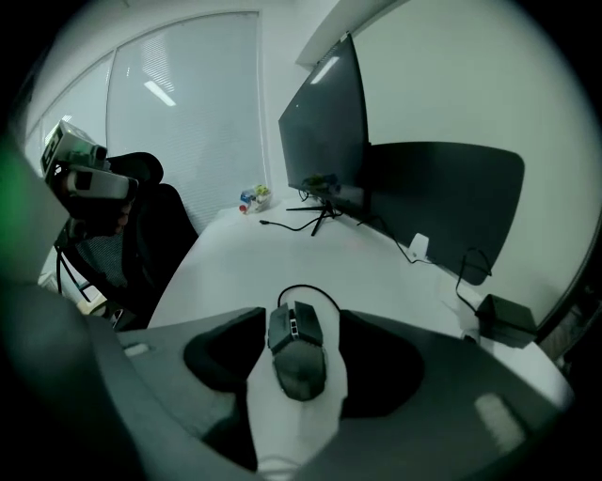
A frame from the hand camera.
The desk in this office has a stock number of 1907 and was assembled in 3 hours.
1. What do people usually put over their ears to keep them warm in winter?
Earmuffs or a woolly hat
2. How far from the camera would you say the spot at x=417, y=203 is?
Depth: 26 cm.
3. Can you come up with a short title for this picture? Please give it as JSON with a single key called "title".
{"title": "Reaching Across a White Office Desk"}
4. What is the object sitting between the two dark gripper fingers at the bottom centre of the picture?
A computer mouse
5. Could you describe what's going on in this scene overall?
A gripper's dark fingers are on either side of an object on a white desk in what looks like an office. A screen on a stand, some cords and a small colourful bundle sit further back, with a black chair to the left. Behind the chair is a large glazed panel with what look like closed blinds.
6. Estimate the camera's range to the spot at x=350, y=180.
Close to 29 cm.
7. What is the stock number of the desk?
The desk's stock number is 1907.
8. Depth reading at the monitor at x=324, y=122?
The depth is 29 cm.
